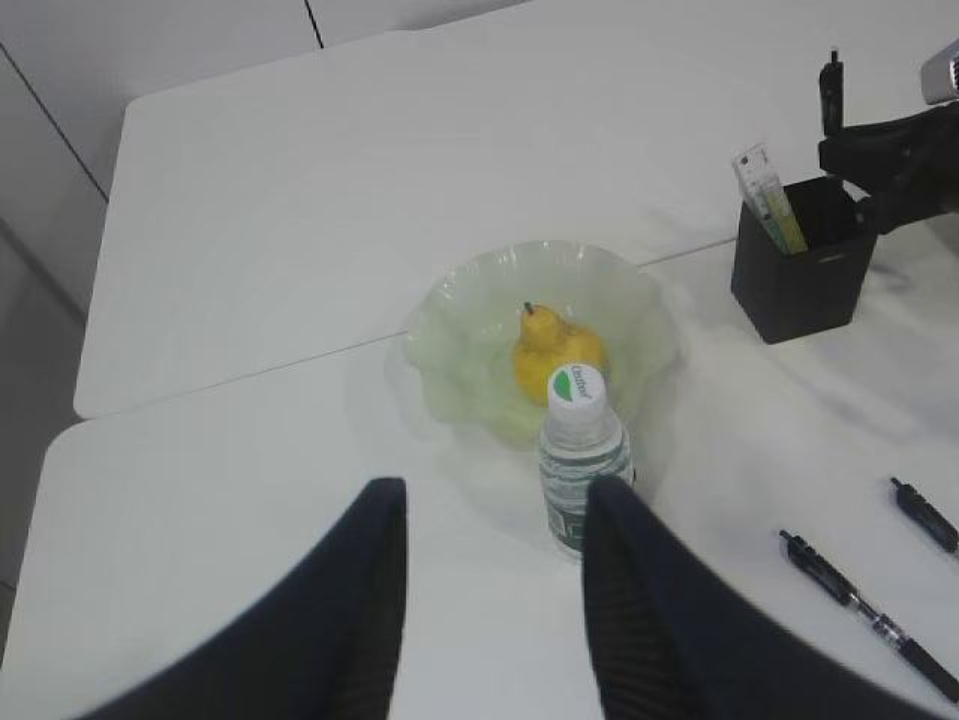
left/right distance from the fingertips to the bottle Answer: right 5.4 cm
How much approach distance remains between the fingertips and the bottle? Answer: 26.2 cm
